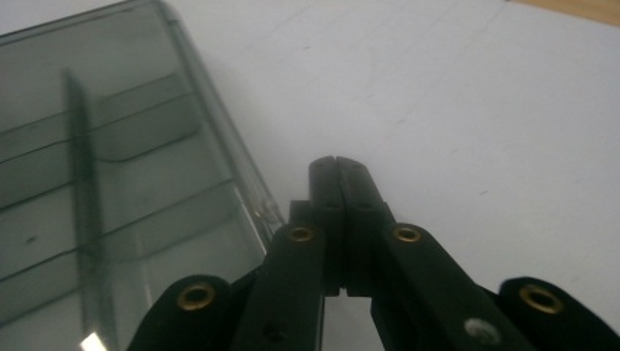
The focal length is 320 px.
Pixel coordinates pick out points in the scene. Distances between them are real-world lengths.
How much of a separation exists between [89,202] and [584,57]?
11.39 inches

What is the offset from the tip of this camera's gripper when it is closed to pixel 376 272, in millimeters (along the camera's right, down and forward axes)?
(7, 16, -39)

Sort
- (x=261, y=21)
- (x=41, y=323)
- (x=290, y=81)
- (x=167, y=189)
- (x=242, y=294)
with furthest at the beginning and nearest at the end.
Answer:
1. (x=261, y=21)
2. (x=290, y=81)
3. (x=167, y=189)
4. (x=41, y=323)
5. (x=242, y=294)

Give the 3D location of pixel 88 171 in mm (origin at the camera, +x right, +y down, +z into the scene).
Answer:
(-116, -2, 166)

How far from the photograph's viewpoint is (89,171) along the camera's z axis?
166mm

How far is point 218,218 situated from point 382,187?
0.07 meters

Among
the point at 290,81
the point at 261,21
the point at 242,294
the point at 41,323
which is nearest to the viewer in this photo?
the point at 242,294

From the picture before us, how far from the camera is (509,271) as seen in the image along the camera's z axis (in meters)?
0.12

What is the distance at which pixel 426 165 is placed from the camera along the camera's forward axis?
0.15 meters

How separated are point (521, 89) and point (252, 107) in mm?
154

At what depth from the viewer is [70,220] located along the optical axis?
0.475 feet

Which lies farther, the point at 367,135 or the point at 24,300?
the point at 367,135

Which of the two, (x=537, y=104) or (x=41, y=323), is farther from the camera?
(x=537, y=104)

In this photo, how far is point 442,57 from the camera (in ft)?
0.66

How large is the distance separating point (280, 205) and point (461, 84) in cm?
13.1

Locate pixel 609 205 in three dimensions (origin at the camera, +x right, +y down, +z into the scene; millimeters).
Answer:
(129, 13, 136)

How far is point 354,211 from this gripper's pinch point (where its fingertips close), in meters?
0.04

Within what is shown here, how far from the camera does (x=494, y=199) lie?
14.0 cm

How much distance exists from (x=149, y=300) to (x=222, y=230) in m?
0.04

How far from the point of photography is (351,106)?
0.592 ft

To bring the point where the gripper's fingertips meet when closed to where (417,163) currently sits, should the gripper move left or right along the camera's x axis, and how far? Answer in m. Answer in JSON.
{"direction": "right", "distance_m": 0.044}

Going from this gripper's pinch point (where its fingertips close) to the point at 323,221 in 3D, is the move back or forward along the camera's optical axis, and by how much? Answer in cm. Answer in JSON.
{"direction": "back", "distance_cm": 3.3}

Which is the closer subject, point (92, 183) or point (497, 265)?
point (497, 265)

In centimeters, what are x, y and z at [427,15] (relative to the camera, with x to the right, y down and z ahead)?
(8.6, -11.6, 23.0)

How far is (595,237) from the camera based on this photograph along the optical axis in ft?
0.42

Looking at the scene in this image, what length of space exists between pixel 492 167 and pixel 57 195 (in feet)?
0.70

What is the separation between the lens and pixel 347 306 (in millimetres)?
116
